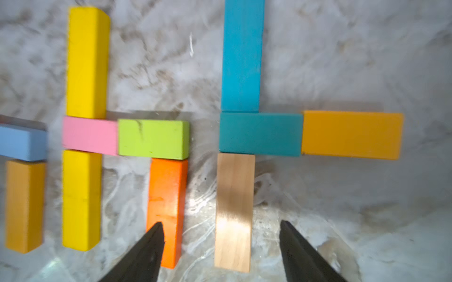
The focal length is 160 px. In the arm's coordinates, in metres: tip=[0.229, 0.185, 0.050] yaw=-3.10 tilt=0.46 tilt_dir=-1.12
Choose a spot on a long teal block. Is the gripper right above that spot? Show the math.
Long teal block: pixel (242, 56)
Where the gripper would land: (231, 206)
Gap right in the image ~ 0.007 m
Gap up in the image ~ 0.107 m
Image right, in the arm's axes = (cos(yaw), sin(yaw)) = (cos(-3.10), sin(-3.10)) = (-0.999, -0.042)
Image up, in the arm's axes = (-sin(yaw), cos(yaw)) = (0.042, -0.999)
Move = gap right * image right + gap up * image up = 0.007 * (-0.999, -0.042) + 0.107 * (0.042, -0.999) = (-0.002, -0.107) m
New position = tip + move = (0.229, 0.185) + (-0.002, -0.107) = (0.227, 0.078) m
Length of the move = sqrt((-0.002)**2 + (-0.107)**2) = 0.107 m
Lined up (within 0.02 m)? 0.107 >= 0.02, so no
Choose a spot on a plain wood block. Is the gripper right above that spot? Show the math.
Plain wood block: pixel (233, 195)
Where the gripper would land: (231, 206)
Gap right in the image ~ 0.001 m
Gap up in the image ~ 0.009 m
Image right, in the arm's axes = (cos(yaw), sin(yaw)) = (cos(-3.10), sin(-3.10)) = (-0.999, -0.042)
Image up, in the arm's axes = (-sin(yaw), cos(yaw)) = (0.042, -0.999)
Move = gap right * image right + gap up * image up = 0.001 * (-0.999, -0.042) + 0.009 * (0.042, -0.999) = (-0.001, -0.009) m
New position = tip + move = (0.229, 0.185) + (-0.001, -0.009) = (0.228, 0.176) m
Length of the move = sqrt((-0.001)**2 + (-0.009)**2) = 0.009 m
Lined up (within 0.02 m)? 0.009 < 0.02, so yes
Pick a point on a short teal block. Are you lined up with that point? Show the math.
Short teal block: pixel (259, 134)
Where the gripper would land: (231, 206)
Gap right in the image ~ 0.020 m
Gap up in the image ~ 0.053 m
Image right, in the arm's axes = (cos(yaw), sin(yaw)) = (cos(-3.10), sin(-3.10)) = (-0.999, -0.042)
Image up, in the arm's axes = (-sin(yaw), cos(yaw)) = (0.042, -0.999)
Move = gap right * image right + gap up * image up = 0.020 * (-0.999, -0.042) + 0.053 * (0.042, -0.999) = (-0.018, -0.054) m
New position = tip + move = (0.229, 0.185) + (-0.018, -0.054) = (0.211, 0.131) m
Length of the move = sqrt((-0.018)**2 + (-0.054)**2) = 0.057 m
Lined up (within 0.02 m)? 0.057 >= 0.02, so no
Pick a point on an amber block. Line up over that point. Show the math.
Amber block: pixel (352, 135)
Where the gripper would land: (231, 206)
Gap right in the image ~ 0.082 m
Gap up in the image ~ 0.054 m
Image right, in the arm's axes = (cos(yaw), sin(yaw)) = (cos(-3.10), sin(-3.10)) = (-0.999, -0.042)
Image up, in the arm's axes = (-sin(yaw), cos(yaw)) = (0.042, -0.999)
Move = gap right * image right + gap up * image up = 0.082 * (-0.999, -0.042) + 0.054 * (0.042, -0.999) = (-0.080, -0.057) m
New position = tip + move = (0.229, 0.185) + (-0.080, -0.057) = (0.149, 0.128) m
Length of the move = sqrt((-0.080)**2 + (-0.057)**2) = 0.098 m
Lined up before moving (within 0.02 m)? 0.098 >= 0.02, so no
